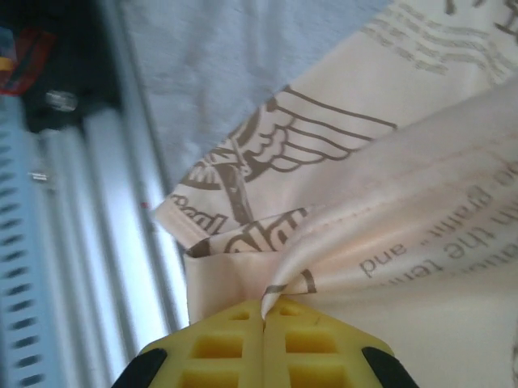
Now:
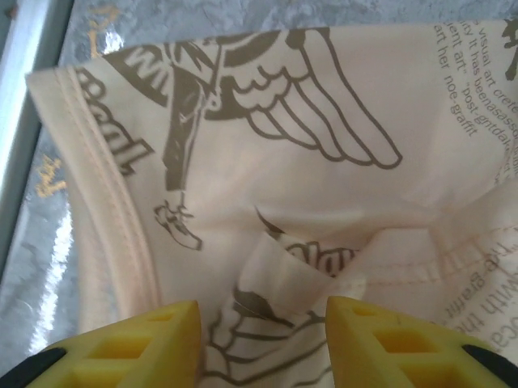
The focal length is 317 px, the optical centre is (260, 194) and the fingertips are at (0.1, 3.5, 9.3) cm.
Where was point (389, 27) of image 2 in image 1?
[330, 54]
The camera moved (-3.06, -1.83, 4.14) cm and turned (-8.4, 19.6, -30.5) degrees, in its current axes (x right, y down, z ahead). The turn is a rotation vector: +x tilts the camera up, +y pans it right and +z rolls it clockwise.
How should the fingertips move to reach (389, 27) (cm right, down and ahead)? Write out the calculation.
Match in image 1: (330, 54)
Lens distortion: small
With the camera's turn undone = (330, 54) rotated by (8.4, -19.6, 30.5) degrees = (301, 35)
Parallax in x = 301 - 389 = -88 px
Pixels from centre = 301 - 260 = 41 px
Depth = (focal length * move right - pixels from centre * move ahead) / parallax = (317 * (-3.06) - 41 * 4.14) / (-88) = (-970.02 - 169.74) / (-88) = -1139.76 / (-88) = 13.0 cm
Right of the camera = (x - centre x) * depth / focal length = (389 - 260) * 13.0 / 317 = 5.3 cm
Down from the camera = (y - centre y) * depth / focal length = (27 - 194) * 13.0 / 317 = -6.8 cm
Offset = (right, down, depth) - fingertips = (5.3, -6.8, 13.0) - (0.1, 3.5, 9.3) = (5.2, -10.3, 3.7) cm
Between the fingers? no
